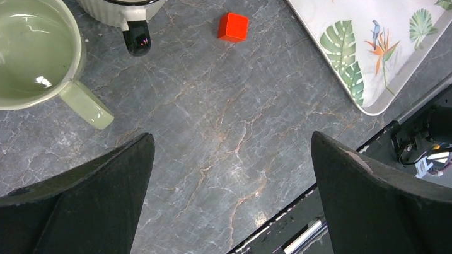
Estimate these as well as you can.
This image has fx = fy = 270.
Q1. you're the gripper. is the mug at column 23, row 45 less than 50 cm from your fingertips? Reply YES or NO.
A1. YES

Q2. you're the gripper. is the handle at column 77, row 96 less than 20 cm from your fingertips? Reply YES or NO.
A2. YES

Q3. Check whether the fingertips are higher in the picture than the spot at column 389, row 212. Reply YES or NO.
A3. YES

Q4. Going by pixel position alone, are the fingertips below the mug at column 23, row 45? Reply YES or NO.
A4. YES

